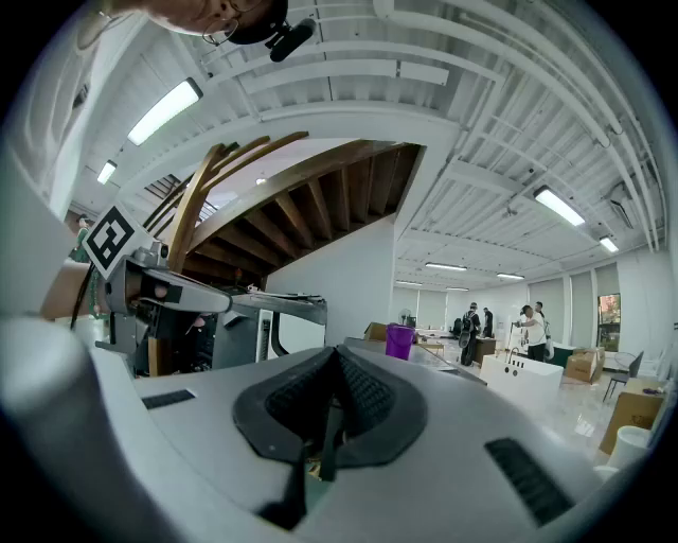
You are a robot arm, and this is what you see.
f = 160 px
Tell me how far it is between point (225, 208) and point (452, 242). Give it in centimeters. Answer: Around 366.6 centimeters
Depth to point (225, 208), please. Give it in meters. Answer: Around 1.043 meters
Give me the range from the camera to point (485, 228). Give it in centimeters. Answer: Around 226.1 centimeters
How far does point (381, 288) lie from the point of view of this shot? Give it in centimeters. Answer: Around 217.5 centimeters
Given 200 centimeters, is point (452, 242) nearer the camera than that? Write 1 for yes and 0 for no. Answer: 0
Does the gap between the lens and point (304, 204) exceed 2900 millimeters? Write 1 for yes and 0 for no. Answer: 0
